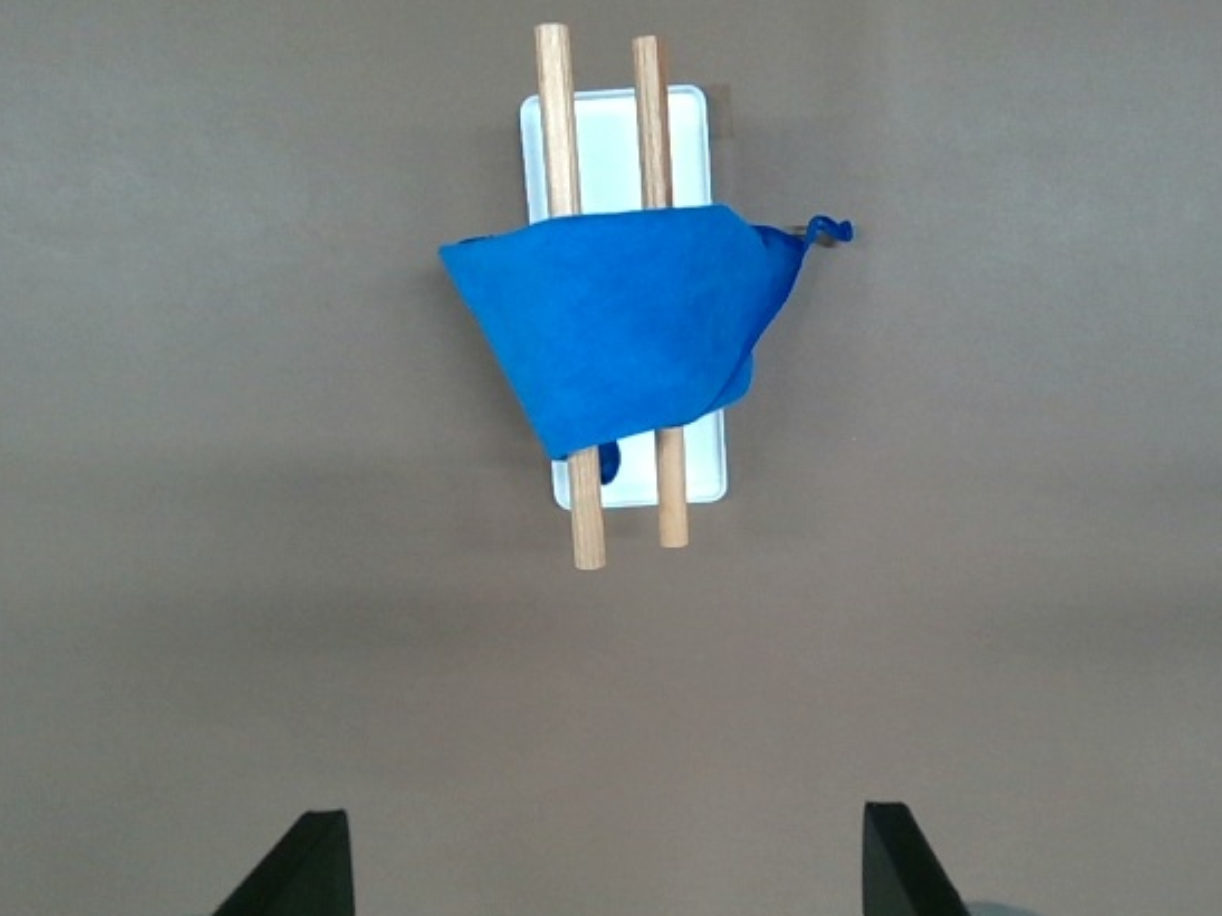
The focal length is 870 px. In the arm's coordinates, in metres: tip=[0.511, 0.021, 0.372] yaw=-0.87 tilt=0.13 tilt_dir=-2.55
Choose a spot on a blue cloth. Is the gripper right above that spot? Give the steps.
Blue cloth: pixel (622, 318)
Going straight down, the gripper lands at: (653, 499)
Gap right in the image ≈ -0.011 m
Gap up in the image ≈ 0.091 m
Image right, in the arm's axes = (cos(yaw), sin(yaw)) = (cos(-0.87), sin(-0.87)) = (0.645, -0.764)
Image up, in the arm's axes = (-sin(yaw), cos(yaw)) = (0.764, 0.645)
Move = gap right × image right + gap up × image up = -0.011 × (0.645, -0.764) + 0.091 × (0.764, 0.645) = (0.062, 0.067) m
New position = tip + move = (0.511, 0.021) + (0.062, 0.067) = (0.573, 0.088) m
Distance to move = √(0.062² + 0.067²) = 0.091 m
Lined up (within 0.02 m)? 0.091 ≥ 0.02, so no
